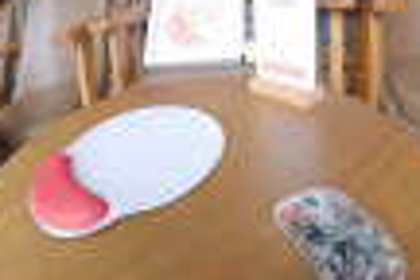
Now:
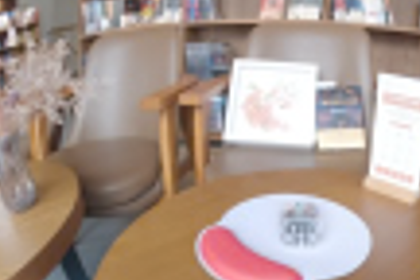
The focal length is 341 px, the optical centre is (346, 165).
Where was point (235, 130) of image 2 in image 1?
[157, 52]
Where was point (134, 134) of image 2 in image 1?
[69, 76]
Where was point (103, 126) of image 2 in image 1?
[42, 74]
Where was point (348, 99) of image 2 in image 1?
hidden
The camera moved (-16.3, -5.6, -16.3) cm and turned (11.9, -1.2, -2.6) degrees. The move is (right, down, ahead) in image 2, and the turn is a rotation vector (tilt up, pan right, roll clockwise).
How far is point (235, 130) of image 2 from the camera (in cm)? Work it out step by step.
Match in image 1: (157, 52)
Lens distortion: too large to triangulate
Estimated depth: about 108.4 cm
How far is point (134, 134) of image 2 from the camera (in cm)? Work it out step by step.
Match in image 1: (69, 76)
Lens distortion: too large to triangulate
Estimated depth: about 110.2 cm
